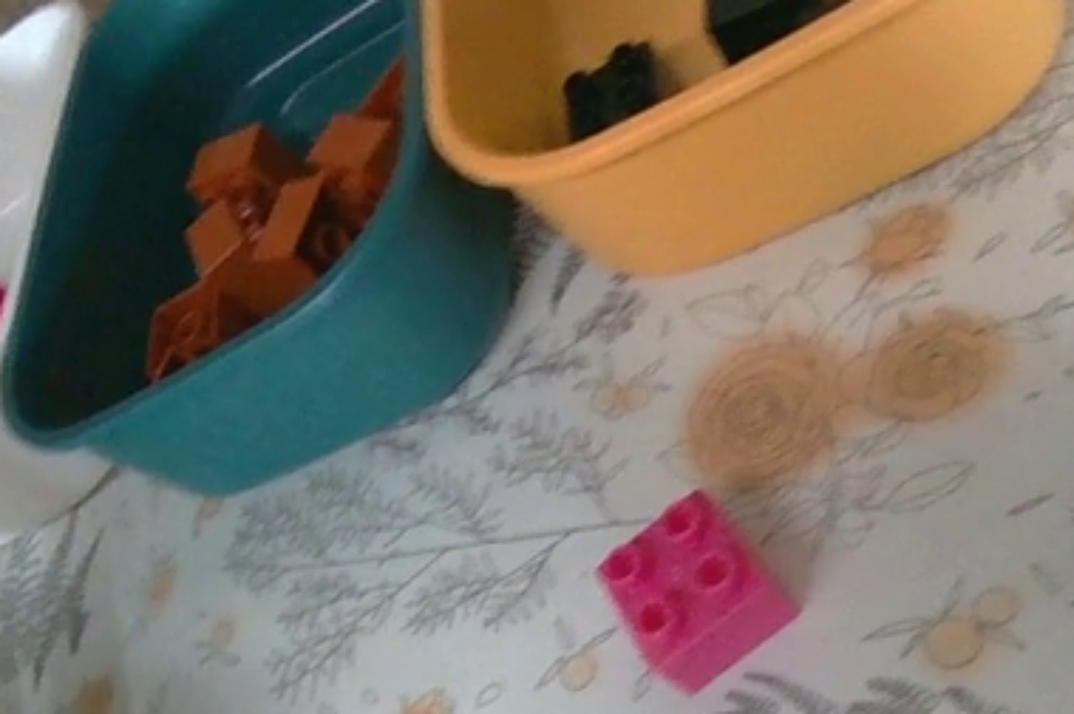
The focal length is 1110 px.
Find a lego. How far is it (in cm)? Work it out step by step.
Pixel: (695, 582)
Edge pixels: (643, 529), (740, 658)
Apparent size = √((740 - 643)² + (658 - 529)²) = 161 px
Physical size ≈ 3.6 cm
Depth = focal length · physical size / apparent size = 1110 · 3.6 / 161 = 24.8 cm
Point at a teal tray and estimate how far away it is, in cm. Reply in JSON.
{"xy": [321, 386], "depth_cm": 30.7}
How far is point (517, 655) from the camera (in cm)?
28.0
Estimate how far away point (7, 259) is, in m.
0.533
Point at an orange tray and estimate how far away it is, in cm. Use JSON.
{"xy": [828, 131], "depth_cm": 25.6}
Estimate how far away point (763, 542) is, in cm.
25.9
